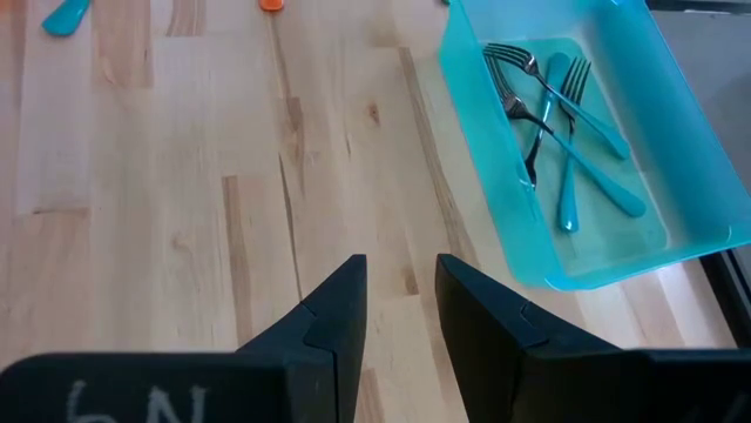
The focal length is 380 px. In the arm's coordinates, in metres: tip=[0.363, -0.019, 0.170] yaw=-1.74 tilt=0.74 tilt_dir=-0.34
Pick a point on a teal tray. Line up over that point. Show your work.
Teal tray: at (678, 174)
Spot straight below the gripper: (350, 323)
Error right in the picture ~ 0.291 m
Error up in the picture ~ 0.128 m
Picture right, in the arm's axes = (cos(yaw), sin(yaw)) = (cos(-1.74), sin(-1.74)) = (-0.168, -0.986)
Picture up, in the arm's axes = (-sin(yaw), cos(yaw)) = (0.986, -0.168)
Move = error right * picture right + error up * picture up = 0.291 * (-0.168, -0.986) + 0.128 * (0.986, -0.168) = (0.077, -0.308) m
Target = tip + move = (0.363, -0.019) + (0.077, -0.308) = (0.440, -0.327) m
Distance to move = sqrt(0.077**2 + (-0.308)**2) = 0.317 m
Lined up before the move (within 0.02 m)? 0.317 >= 0.02, so no
